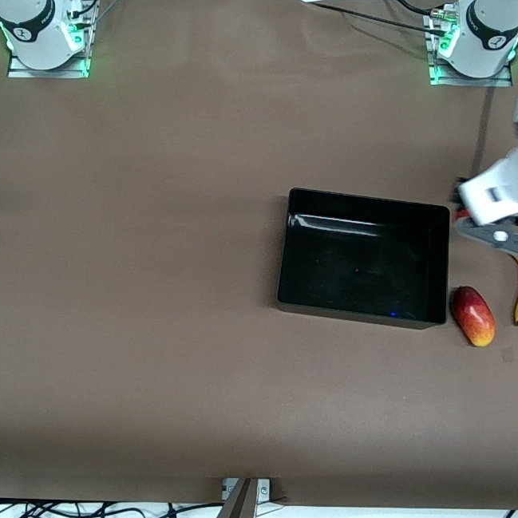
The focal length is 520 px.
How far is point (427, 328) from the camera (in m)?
1.059
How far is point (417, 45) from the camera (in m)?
1.286
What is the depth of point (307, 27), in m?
1.275
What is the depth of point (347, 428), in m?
0.999
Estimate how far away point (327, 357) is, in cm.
104.4
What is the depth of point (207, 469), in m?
0.971
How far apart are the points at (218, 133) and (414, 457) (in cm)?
80.2
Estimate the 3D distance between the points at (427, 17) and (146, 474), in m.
1.239
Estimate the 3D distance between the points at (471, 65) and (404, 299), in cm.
59.9
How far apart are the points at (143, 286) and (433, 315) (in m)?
0.596
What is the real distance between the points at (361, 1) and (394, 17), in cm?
9.7
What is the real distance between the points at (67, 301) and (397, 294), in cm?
68.6
